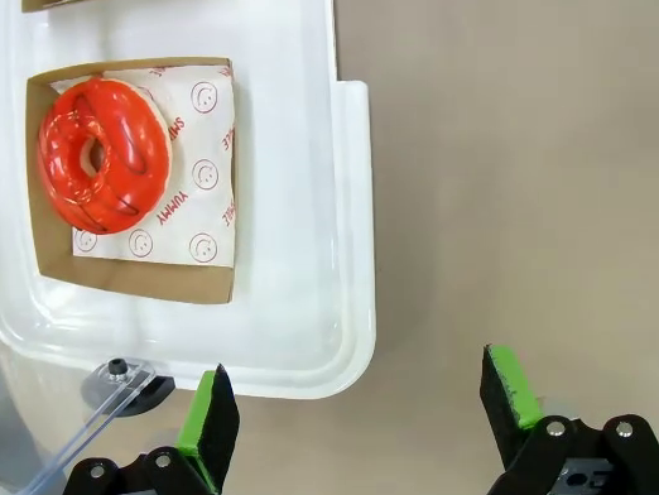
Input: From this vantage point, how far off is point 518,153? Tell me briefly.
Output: Approximately 0.238 meters.
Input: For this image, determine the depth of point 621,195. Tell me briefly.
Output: Looks like 0.236 meters.
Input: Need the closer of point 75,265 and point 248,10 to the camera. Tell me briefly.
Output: Going with point 248,10.
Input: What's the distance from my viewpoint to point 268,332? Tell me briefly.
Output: Its depth is about 0.274 meters.
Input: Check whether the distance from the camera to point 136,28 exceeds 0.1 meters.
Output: yes
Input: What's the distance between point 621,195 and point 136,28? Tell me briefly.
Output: Roughly 0.308 meters.
